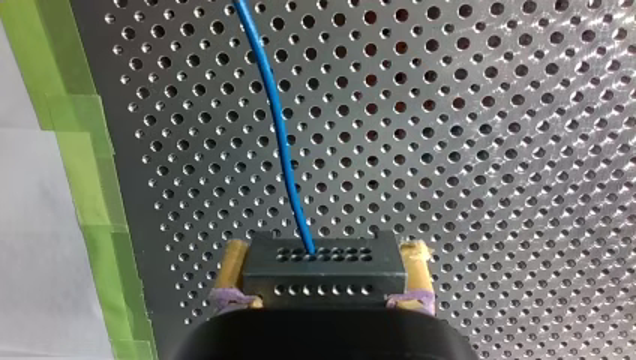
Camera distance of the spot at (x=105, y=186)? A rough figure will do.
354 mm

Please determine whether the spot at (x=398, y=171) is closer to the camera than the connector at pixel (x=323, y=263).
No

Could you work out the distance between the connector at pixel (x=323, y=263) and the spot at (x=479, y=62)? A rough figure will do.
237 mm

